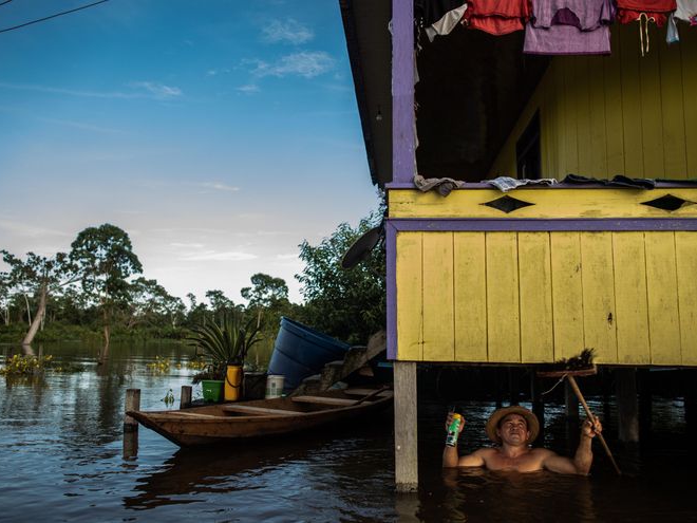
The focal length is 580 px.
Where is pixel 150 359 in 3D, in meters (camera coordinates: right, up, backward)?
(-9.23, -4.57, -27.09)

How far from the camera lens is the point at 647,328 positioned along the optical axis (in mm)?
4845

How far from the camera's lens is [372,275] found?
53.7 feet

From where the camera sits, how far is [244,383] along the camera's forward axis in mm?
10079

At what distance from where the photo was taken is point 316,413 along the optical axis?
7851mm

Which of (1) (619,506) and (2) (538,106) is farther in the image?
(2) (538,106)

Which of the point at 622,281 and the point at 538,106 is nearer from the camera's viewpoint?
the point at 622,281

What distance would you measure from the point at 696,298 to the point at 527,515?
224 cm

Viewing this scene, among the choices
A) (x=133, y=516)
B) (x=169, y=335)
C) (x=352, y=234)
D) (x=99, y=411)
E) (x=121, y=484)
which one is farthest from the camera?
(x=169, y=335)

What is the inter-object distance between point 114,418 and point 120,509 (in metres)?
5.49

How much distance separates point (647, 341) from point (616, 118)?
320 cm

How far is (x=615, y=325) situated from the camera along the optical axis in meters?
4.88

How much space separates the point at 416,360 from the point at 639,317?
6.14ft

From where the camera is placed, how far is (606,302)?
4895 millimetres

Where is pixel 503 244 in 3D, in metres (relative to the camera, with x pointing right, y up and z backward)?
(1.32, 0.14, -5.00)

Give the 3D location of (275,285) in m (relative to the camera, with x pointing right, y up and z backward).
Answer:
(-9.03, -2.98, -71.64)

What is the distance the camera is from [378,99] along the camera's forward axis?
9.52 meters

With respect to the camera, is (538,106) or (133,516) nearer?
(133,516)

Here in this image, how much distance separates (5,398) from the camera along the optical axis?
12027 millimetres

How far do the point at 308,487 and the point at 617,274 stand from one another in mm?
3449

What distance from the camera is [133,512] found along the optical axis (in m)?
4.76

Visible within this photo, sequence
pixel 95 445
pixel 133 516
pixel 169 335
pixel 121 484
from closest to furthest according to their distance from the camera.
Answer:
pixel 133 516, pixel 121 484, pixel 95 445, pixel 169 335

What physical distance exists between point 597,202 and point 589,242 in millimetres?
344
